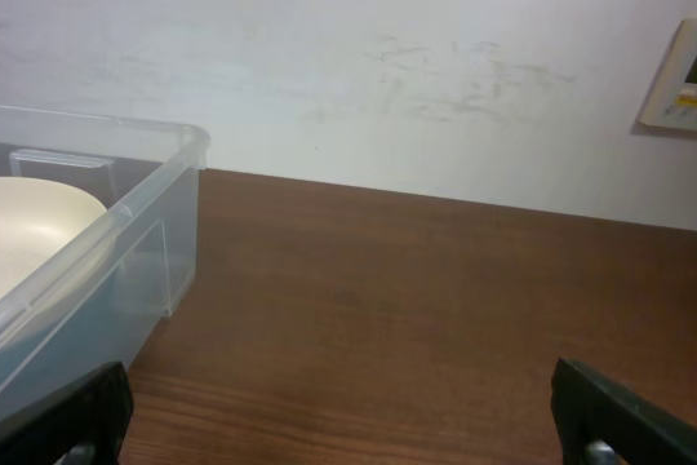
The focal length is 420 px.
Input: In the approach direction, what's the distance between the fingertips and the container at <70, 323>, in cm? Digits only.
Output: 9.6
Input: How far is the container at <70, 323> laterally from where the fingertips are, in cm? Digits only. Use signs: + is right.
Output: -13.0
